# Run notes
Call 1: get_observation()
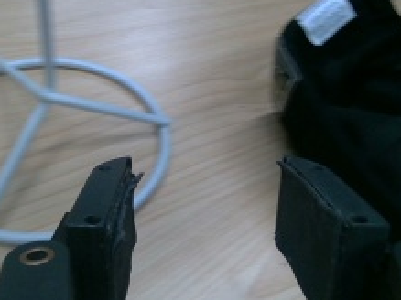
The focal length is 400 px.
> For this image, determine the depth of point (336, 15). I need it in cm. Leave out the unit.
22.6
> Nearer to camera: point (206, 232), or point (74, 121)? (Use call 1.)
point (206, 232)
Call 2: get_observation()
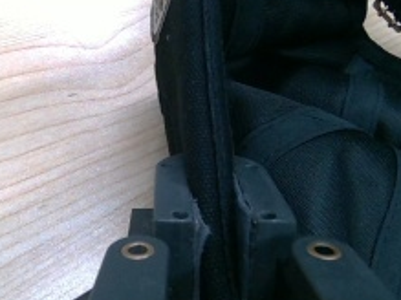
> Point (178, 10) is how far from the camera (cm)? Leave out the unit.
8.9
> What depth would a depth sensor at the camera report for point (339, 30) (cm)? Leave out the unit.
18.7
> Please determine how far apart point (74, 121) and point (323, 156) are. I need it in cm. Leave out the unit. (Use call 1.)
13.9
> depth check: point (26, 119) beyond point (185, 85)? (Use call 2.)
Yes.
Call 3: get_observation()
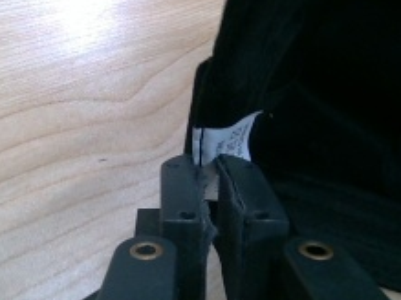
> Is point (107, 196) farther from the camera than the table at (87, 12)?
No.
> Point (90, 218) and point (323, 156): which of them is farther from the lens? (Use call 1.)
point (323, 156)
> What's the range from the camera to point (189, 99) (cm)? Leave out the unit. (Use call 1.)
25.9
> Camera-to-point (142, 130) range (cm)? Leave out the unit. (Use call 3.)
14.7
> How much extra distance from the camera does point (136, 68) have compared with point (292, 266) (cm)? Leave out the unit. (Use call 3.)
10.0
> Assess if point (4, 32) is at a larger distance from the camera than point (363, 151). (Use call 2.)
Yes.
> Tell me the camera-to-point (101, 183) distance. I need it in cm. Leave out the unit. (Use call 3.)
12.9
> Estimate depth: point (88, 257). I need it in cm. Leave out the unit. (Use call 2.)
12.3
